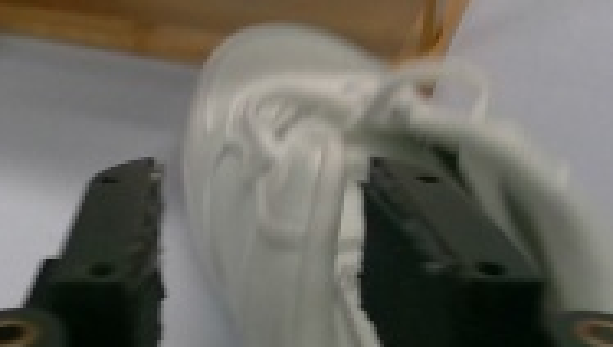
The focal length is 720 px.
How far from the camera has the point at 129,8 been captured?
43.5cm

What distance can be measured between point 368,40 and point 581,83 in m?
0.106

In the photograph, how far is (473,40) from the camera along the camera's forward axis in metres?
0.396

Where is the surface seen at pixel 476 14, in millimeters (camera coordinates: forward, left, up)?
(416, -93, 89)

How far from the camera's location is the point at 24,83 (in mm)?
381

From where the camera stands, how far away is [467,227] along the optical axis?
0.288 ft

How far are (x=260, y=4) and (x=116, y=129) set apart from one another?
133 mm

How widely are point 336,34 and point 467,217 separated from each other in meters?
0.319

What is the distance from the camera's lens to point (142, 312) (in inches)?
2.97

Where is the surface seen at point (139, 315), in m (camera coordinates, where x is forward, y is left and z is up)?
(0.073, 0.018, -0.015)

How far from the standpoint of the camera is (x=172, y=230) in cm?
29.1

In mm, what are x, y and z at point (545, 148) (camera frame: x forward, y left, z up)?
(326, -102, 11)

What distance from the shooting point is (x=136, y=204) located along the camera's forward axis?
8.9 centimetres

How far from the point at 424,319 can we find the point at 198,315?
0.187 meters

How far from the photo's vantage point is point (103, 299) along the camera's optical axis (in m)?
0.071

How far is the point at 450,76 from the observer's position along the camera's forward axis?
0.368 metres

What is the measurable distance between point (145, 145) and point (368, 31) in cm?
14.4
